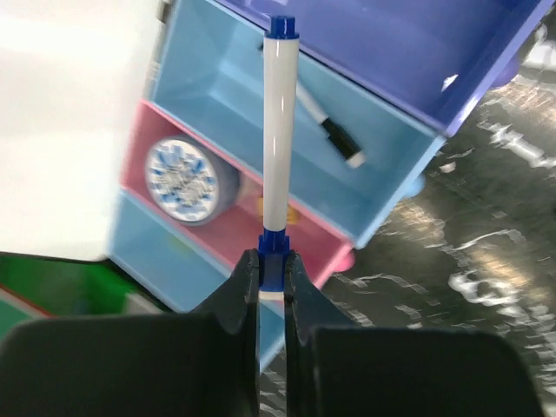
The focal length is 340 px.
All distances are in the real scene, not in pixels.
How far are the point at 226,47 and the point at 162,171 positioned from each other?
4.23 inches

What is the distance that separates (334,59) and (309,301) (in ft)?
0.650

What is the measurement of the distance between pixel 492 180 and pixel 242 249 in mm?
183

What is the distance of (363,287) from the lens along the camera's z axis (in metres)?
0.292

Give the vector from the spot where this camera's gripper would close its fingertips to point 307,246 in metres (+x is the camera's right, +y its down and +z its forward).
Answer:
(0.026, 0.010, 0.142)

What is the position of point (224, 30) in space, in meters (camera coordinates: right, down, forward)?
(-0.039, -0.130, 0.242)

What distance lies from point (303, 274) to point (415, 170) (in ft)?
0.313

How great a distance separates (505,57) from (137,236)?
11.88 inches

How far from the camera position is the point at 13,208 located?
31.1 centimetres

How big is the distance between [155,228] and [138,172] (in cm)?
9.3

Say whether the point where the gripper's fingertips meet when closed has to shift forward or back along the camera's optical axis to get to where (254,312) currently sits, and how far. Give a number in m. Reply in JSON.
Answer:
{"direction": "back", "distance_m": 0.061}

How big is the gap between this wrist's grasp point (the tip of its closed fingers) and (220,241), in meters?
0.118

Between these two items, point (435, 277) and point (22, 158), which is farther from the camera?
point (22, 158)

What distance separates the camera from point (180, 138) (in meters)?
0.222

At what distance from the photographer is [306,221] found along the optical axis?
284mm

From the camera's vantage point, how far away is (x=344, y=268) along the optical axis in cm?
24.8

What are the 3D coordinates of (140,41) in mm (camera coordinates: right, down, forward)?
(-106, -130, 256)

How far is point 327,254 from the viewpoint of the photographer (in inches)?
11.26

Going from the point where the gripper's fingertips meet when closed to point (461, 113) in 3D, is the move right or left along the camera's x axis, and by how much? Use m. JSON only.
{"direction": "right", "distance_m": 0.085}

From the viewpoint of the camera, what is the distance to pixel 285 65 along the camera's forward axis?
10.0 cm

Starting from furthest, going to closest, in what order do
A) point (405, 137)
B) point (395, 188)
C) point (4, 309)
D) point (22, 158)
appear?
1. point (4, 309)
2. point (22, 158)
3. point (405, 137)
4. point (395, 188)

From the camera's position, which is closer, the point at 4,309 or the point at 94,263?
the point at 4,309

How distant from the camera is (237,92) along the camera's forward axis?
0.271 metres

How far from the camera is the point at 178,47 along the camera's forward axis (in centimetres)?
21.3

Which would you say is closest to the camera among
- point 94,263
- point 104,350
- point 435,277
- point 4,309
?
point 104,350

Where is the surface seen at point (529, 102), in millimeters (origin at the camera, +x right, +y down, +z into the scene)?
(153, -67, 204)

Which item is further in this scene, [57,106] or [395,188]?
[57,106]
